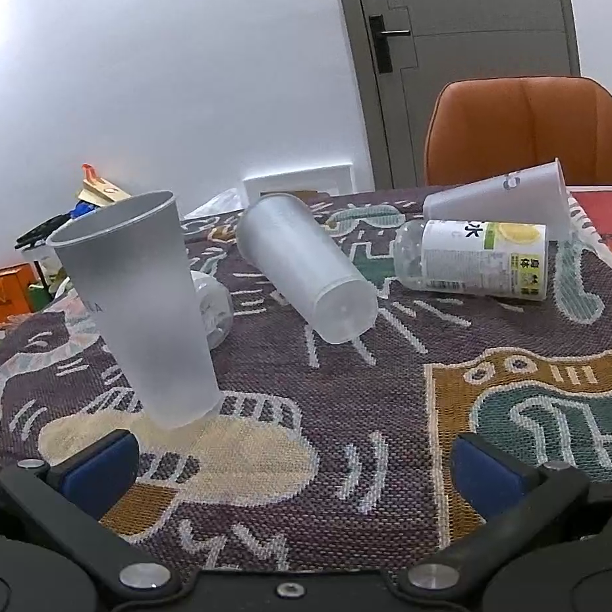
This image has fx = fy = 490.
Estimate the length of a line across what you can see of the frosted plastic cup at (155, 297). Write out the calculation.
Physical size ~ 15.0 cm
Opposite edges: (103, 207), (216, 403)
Size in the image = sqrt((216 - 103)**2 + (403 - 207)**2) = 226 px
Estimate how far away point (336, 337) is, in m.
0.374
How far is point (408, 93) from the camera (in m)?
1.664
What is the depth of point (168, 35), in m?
1.708
